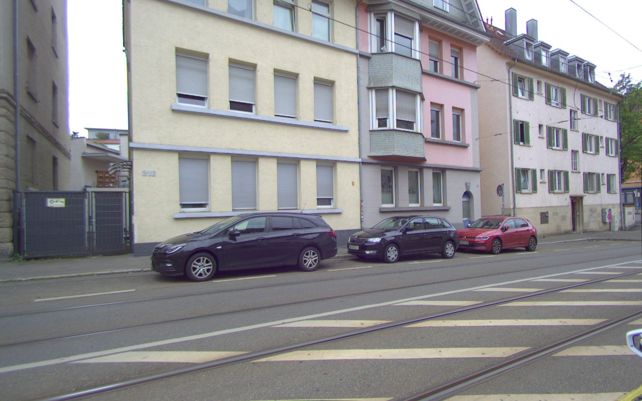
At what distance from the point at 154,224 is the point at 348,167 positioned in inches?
302

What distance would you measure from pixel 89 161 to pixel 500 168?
31071mm

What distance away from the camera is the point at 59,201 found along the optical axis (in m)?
9.60

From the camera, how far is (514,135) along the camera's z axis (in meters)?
20.7

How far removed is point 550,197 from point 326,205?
1815 centimetres

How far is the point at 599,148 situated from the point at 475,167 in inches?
649

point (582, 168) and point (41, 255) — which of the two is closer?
point (41, 255)

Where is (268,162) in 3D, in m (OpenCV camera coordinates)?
(-2.04, -1.42, 12.13)

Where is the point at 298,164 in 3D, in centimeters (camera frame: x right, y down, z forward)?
(-97, -143, 1286)

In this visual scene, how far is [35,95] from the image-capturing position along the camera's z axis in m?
12.2

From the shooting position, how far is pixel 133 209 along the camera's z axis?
9897 millimetres

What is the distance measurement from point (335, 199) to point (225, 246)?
6961 millimetres

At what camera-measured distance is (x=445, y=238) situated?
37.7 ft

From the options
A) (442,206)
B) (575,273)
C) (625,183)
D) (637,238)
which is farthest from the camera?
(625,183)

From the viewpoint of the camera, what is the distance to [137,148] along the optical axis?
9956 mm

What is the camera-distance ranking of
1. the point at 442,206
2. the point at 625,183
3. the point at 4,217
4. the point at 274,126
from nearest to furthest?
the point at 4,217, the point at 274,126, the point at 442,206, the point at 625,183

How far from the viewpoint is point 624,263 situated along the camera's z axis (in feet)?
31.4

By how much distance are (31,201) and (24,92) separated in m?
4.17

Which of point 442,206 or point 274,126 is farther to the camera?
point 442,206

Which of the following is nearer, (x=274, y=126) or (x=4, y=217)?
(x=4, y=217)

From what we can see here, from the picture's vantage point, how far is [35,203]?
9.32 metres

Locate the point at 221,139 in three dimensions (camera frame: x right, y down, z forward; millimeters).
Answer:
(-3503, -2086, 11272)

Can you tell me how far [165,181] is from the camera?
407 inches
